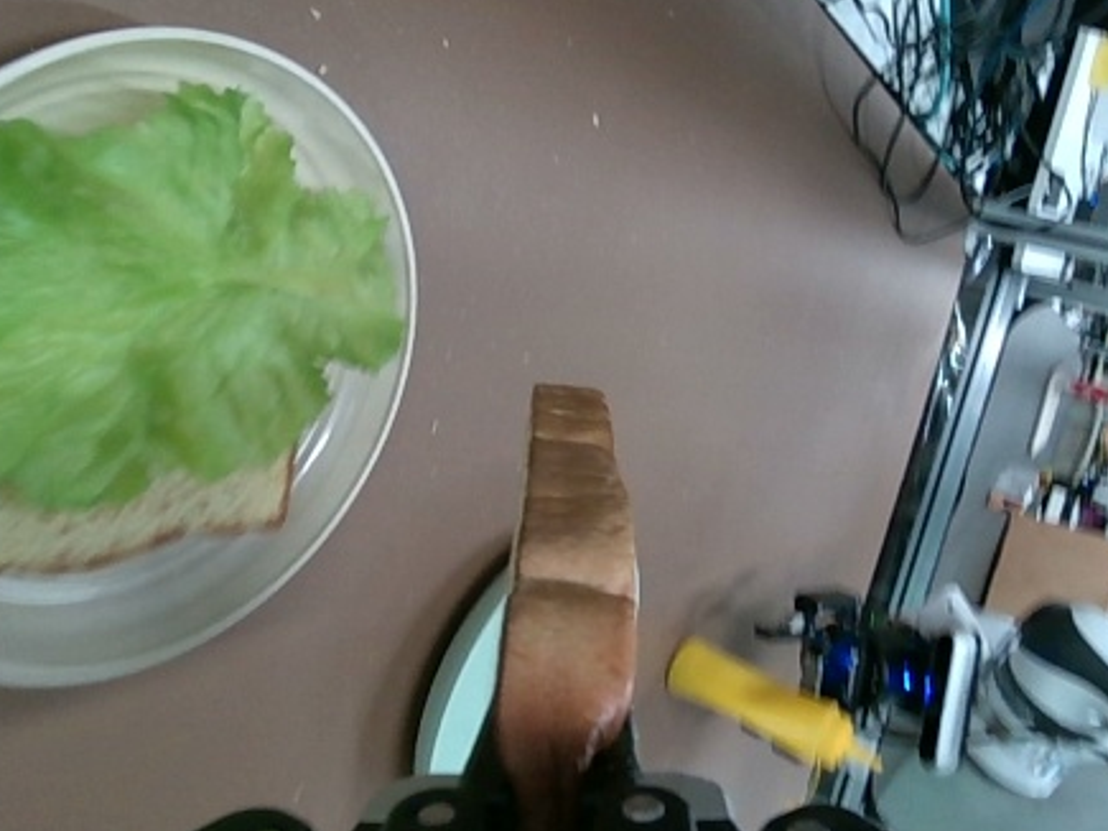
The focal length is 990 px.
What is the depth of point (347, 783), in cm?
47.9
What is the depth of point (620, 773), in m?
0.129
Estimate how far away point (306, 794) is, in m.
0.454
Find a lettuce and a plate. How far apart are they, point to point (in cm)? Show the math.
Lettuce: pixel (141, 312), depth ~ 29.2 cm
Plate: pixel (108, 623), depth ~ 32.2 cm
Offset in the image plane ~ 10.4 cm
Depth offset = 32.2 - 29.2 = 3.0 cm
Distance = sqrt(offset in the image plane**2 + depth offset**2) = sqrt(10.4**2 + 3.0**2) = 10.8 cm
